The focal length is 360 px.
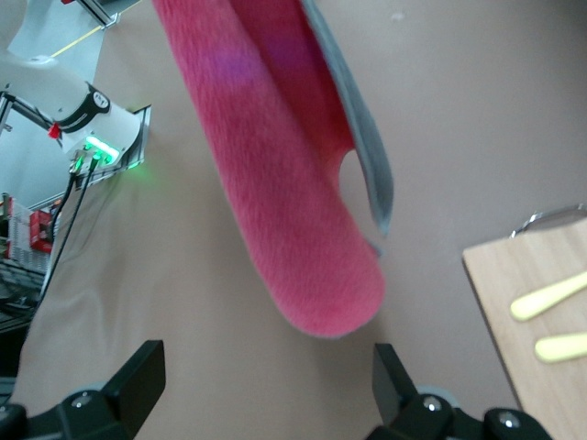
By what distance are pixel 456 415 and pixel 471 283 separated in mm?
386

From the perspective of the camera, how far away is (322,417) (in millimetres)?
456

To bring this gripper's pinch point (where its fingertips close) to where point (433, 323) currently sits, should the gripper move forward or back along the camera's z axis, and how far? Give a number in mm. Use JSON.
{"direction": "forward", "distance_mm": 284}

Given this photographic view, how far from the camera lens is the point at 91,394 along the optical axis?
0.352ft

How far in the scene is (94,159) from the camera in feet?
2.748

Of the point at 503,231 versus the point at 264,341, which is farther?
the point at 264,341

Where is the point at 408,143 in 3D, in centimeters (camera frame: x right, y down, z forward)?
(17.9, -12.4, 56.3)

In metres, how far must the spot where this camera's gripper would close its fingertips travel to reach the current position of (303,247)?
0.050

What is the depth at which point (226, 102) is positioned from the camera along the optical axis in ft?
0.486

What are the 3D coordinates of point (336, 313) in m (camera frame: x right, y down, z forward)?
(0.021, 0.048, 0.183)

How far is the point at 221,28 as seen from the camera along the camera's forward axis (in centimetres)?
14.2

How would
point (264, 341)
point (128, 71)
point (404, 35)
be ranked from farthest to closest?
point (128, 71)
point (404, 35)
point (264, 341)

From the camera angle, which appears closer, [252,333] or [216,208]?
[252,333]

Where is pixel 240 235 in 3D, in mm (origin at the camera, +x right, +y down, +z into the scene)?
(-97, 24, 626)

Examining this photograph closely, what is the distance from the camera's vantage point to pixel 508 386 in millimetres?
392

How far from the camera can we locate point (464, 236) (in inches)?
18.64

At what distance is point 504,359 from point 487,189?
22.1 centimetres

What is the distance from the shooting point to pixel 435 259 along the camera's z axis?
47.7 centimetres

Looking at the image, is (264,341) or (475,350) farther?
(264,341)

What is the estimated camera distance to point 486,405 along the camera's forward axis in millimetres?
393

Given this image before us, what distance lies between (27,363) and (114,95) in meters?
0.715

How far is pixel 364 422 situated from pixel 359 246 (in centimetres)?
34.7

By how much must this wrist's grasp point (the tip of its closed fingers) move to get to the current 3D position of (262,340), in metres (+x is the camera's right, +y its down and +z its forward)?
(-0.039, 0.119, 0.367)

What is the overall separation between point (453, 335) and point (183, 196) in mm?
548

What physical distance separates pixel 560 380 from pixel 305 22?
43.2 cm

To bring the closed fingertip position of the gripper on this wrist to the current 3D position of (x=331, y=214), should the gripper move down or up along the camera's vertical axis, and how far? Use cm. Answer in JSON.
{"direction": "up", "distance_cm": 6.3}

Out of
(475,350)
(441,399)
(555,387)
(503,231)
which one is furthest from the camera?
(503,231)
